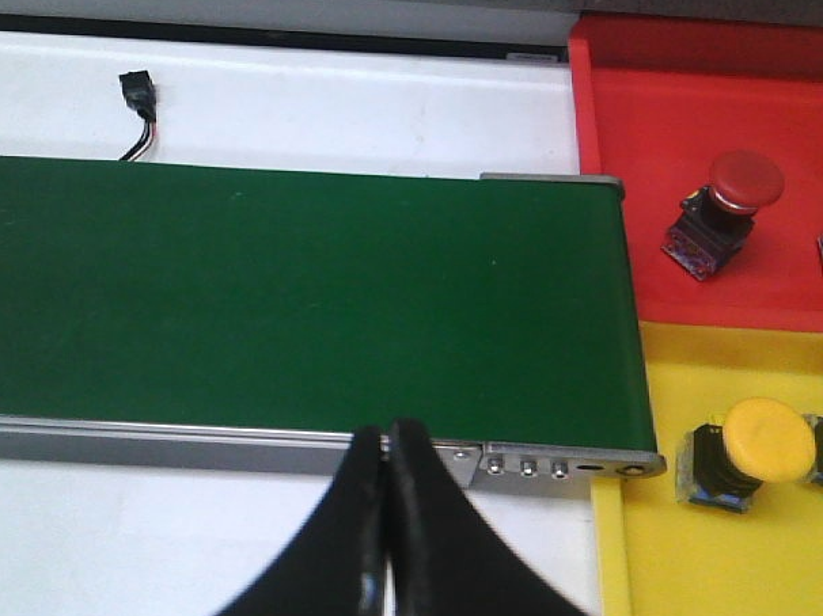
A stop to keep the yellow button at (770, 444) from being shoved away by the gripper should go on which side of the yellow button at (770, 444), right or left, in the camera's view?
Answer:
right
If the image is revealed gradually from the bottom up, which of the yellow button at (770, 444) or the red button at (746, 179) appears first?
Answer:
the yellow button
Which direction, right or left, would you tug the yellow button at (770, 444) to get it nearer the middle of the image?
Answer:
left
